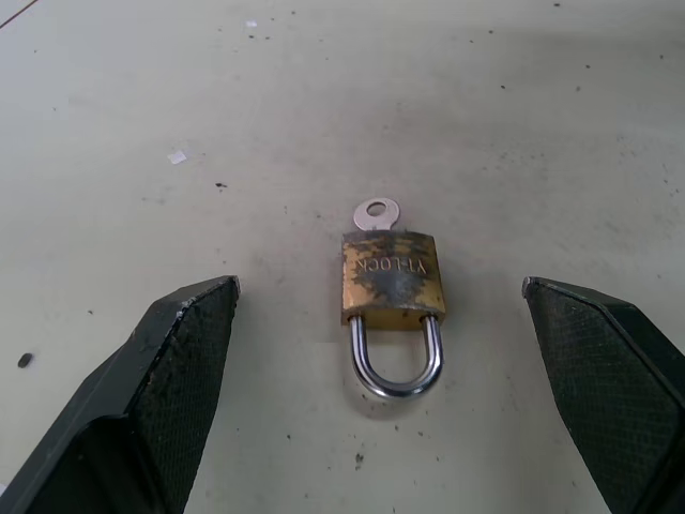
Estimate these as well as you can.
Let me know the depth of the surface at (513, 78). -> Roughly 16.6 cm.
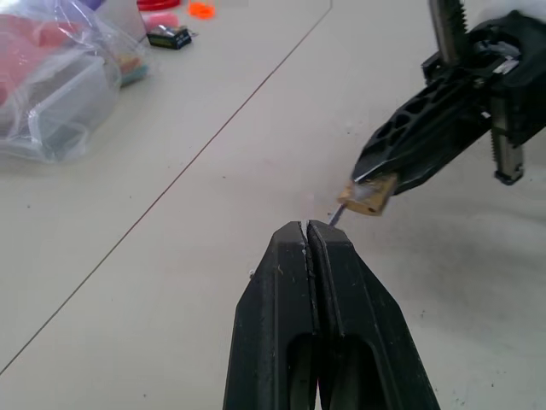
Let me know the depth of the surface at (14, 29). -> Roughly 29.7 cm.
